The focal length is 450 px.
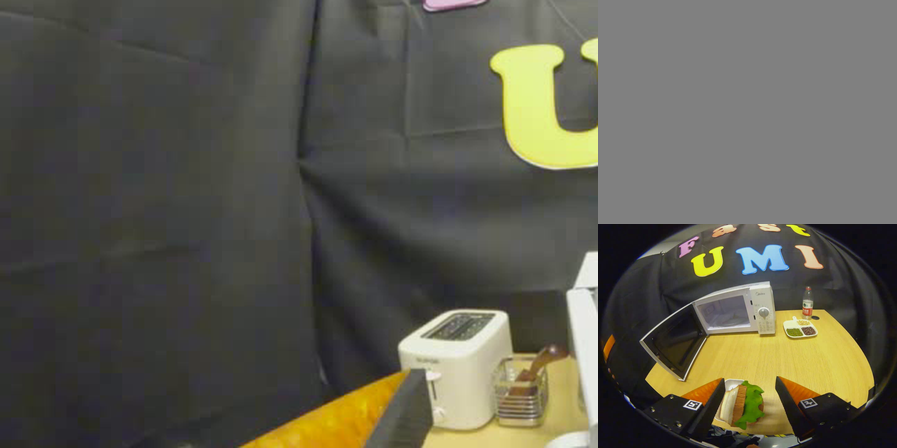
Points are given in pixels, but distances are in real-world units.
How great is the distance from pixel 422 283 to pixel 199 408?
60.6cm

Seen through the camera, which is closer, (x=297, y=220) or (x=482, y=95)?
(x=482, y=95)

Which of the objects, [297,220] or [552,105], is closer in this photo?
[552,105]

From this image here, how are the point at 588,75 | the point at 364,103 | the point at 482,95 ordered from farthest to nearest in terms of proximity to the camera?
1. the point at 364,103
2. the point at 482,95
3. the point at 588,75

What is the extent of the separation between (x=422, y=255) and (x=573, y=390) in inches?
18.67

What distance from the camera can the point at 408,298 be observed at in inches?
40.39

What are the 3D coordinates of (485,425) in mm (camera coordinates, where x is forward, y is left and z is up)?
(622, -257, -384)

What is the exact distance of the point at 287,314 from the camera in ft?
3.433

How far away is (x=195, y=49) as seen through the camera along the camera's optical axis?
0.903 m

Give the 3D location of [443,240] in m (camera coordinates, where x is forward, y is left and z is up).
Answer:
(0.952, -0.319, -0.044)

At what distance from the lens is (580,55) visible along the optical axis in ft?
2.510

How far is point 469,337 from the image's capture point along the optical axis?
0.632 metres

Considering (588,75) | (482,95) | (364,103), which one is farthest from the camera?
(364,103)

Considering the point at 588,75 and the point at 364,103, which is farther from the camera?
the point at 364,103

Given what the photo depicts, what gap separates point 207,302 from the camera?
2.934ft

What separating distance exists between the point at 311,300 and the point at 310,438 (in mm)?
1005

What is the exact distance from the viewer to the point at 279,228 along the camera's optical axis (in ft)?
3.482

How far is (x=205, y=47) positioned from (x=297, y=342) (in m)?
0.768

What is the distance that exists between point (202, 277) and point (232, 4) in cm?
68.8

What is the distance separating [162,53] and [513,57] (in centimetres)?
78.7

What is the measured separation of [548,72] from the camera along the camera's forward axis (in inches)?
31.71

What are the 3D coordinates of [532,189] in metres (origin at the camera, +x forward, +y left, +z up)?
(0.832, -0.484, 0.079)

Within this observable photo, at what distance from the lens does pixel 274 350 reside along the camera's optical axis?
99.4 cm
